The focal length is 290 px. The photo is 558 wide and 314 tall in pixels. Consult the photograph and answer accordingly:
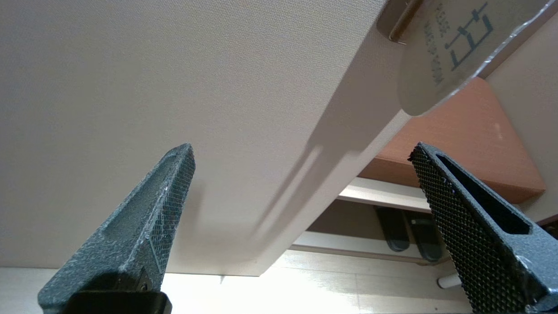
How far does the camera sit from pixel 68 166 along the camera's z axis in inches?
14.93

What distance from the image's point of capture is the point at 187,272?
2.668ft

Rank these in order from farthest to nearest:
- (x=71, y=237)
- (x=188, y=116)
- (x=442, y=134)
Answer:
(x=442, y=134)
(x=71, y=237)
(x=188, y=116)

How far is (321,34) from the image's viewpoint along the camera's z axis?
0.249 metres

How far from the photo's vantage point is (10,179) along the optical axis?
0.396 meters

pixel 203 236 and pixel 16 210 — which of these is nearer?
pixel 16 210

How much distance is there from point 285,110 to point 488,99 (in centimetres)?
87.2

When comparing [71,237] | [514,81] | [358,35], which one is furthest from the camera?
[514,81]

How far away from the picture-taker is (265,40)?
0.250 meters

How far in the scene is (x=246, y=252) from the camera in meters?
0.697

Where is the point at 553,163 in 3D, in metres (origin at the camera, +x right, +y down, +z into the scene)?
(0.709, 0.017, 0.750)

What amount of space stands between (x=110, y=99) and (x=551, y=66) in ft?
3.473

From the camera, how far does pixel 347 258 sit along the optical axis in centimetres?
102.8

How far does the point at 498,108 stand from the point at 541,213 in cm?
32.8

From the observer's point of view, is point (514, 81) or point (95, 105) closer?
point (95, 105)

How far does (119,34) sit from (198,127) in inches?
4.80

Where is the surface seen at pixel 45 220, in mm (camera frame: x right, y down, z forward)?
(-402, 109, 500)

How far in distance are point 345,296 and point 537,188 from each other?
24.41 inches

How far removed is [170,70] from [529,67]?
3.382 feet

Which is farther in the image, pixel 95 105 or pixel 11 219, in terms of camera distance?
pixel 11 219

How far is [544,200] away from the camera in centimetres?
75.2

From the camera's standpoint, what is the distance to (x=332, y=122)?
339 millimetres

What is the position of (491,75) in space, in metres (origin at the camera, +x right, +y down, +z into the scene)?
(0.705, -0.270, 0.969)
